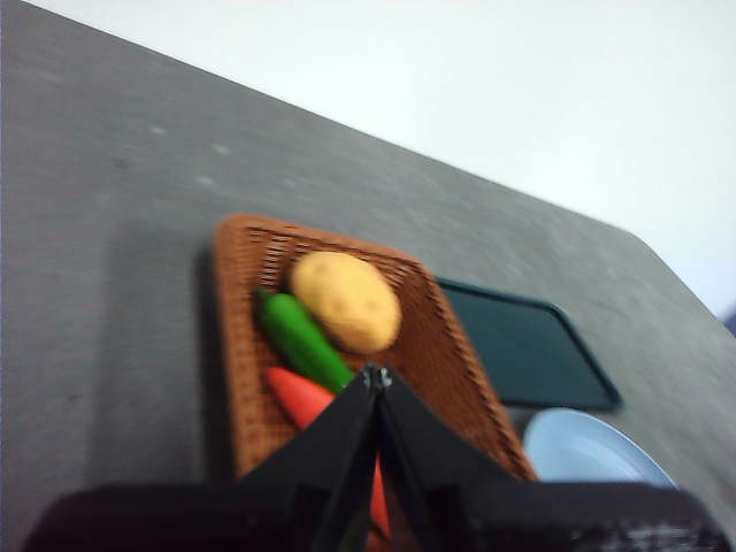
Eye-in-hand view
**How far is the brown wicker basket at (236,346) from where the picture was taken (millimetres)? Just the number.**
294

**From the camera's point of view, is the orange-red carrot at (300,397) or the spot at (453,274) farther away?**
spot at (453,274)

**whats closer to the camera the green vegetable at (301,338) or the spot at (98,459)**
spot at (98,459)

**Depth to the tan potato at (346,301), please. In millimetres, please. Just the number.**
383

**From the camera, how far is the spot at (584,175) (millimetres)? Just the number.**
1017

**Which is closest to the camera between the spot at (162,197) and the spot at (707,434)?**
spot at (162,197)

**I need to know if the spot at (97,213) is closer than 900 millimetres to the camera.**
yes

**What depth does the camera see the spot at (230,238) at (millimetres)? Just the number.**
364

